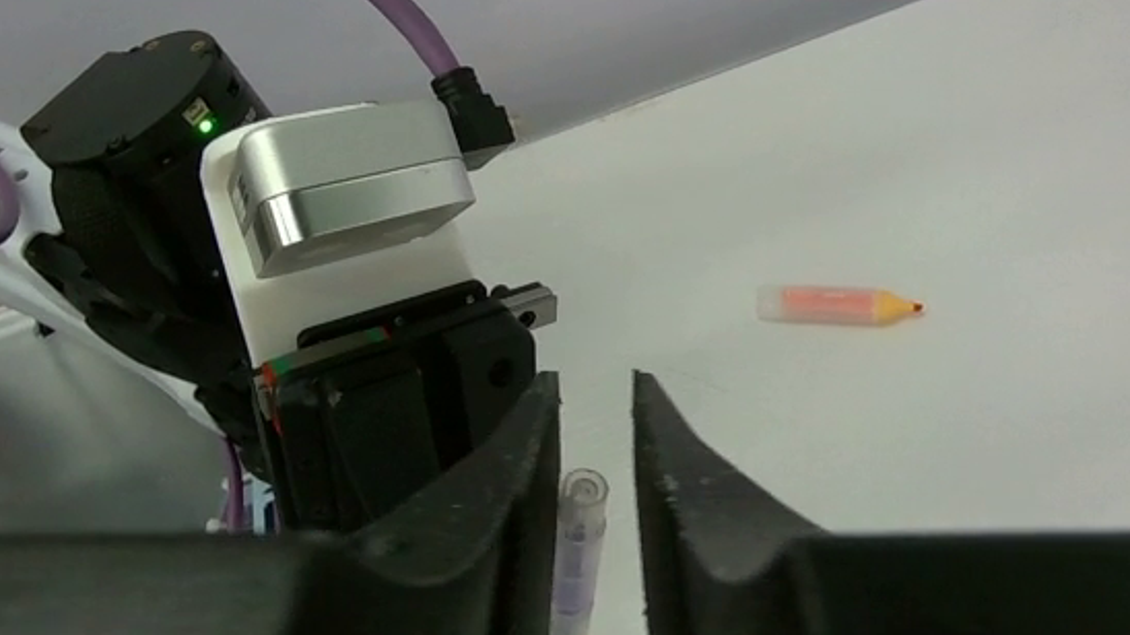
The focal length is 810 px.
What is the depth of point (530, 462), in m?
0.10
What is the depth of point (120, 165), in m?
0.21
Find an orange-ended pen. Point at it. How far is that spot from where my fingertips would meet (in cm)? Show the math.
Where the fingertips would meet: at (592, 397), depth ≈ 14.9 cm
Orange-ended pen: at (838, 306), depth ≈ 51.1 cm
Ahead = object depth − fingertip depth = 51.1 − 14.9 = 36.2 cm
Right of the fingertips ≈ 15.1 cm
Down from the fingertips ≈ -0.7 cm
Straight-line distance = √(ahead² + right² + down²) = √(36.2² + 15.1² + (-0.7)²) = 39.2 cm
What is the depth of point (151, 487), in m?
0.54
